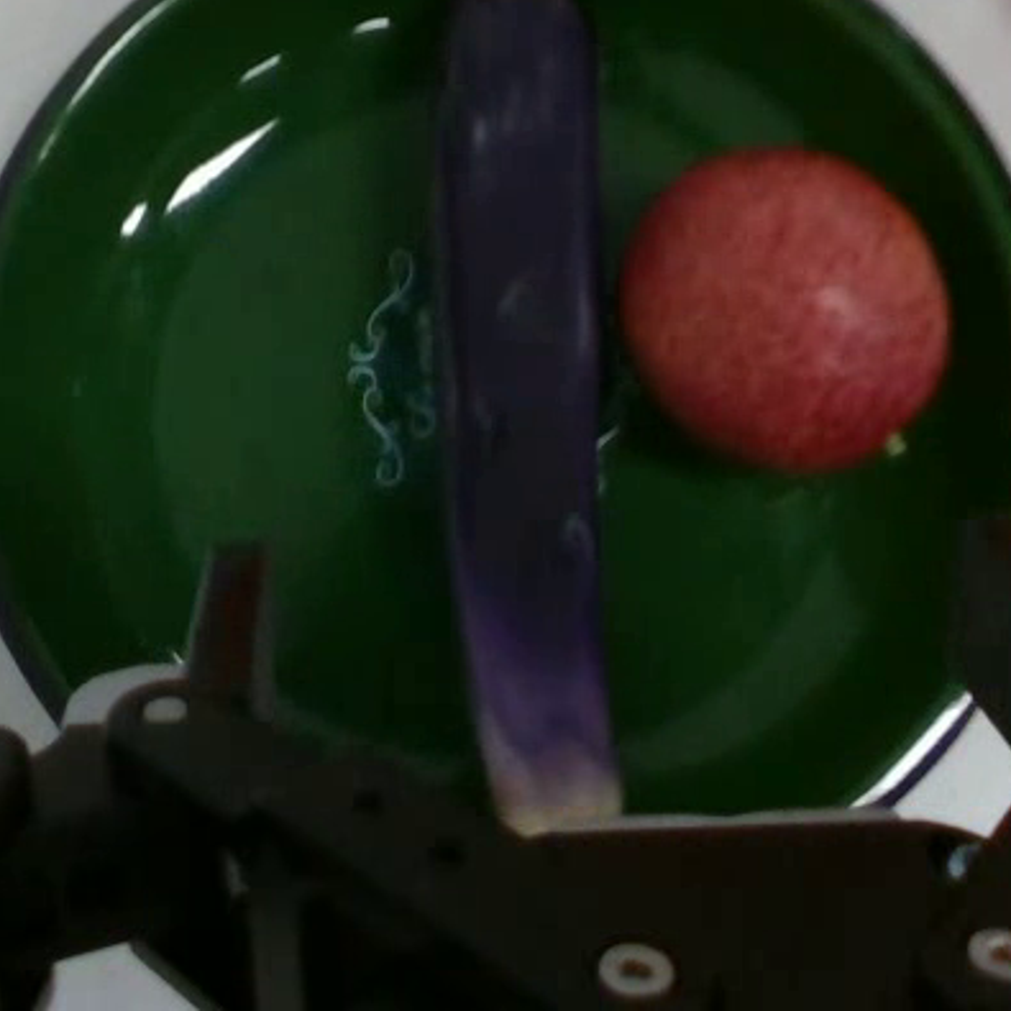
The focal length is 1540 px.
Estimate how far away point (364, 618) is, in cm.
33.6
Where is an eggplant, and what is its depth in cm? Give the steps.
Location: (520, 398)
Opposite edges: (438, 402), (597, 396)
Apparent size = √((597 − 438)² + (402 − 396)²) = 159 px
Actual size ≈ 3.1 cm
Distance from the camera = focal length × actual size ÷ apparent size = 1540 × 3.1 ÷ 159 = 30.0 cm
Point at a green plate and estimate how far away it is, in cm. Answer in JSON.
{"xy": [175, 344], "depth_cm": 35.1}
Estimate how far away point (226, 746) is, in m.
0.129
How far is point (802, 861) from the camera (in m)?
0.114
